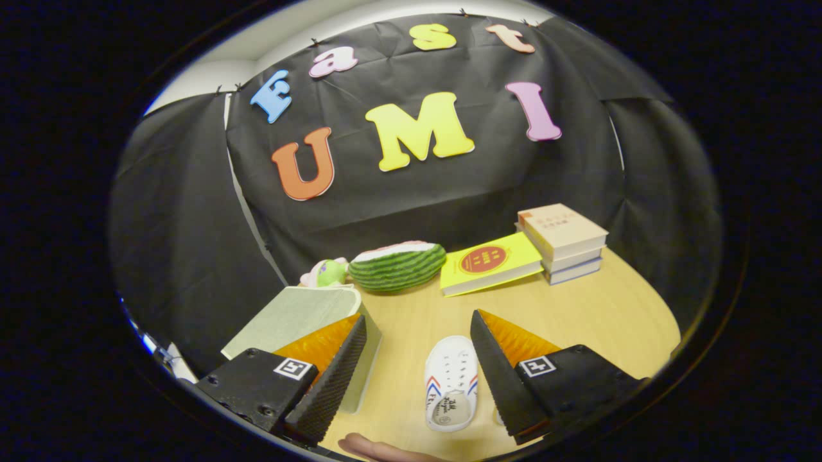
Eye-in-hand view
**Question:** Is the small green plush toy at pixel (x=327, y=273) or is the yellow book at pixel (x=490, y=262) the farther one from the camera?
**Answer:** the small green plush toy

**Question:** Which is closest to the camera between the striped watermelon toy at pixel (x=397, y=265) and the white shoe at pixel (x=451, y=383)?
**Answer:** the white shoe

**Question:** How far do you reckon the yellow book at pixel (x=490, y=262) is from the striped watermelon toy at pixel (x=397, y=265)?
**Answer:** 0.257 m

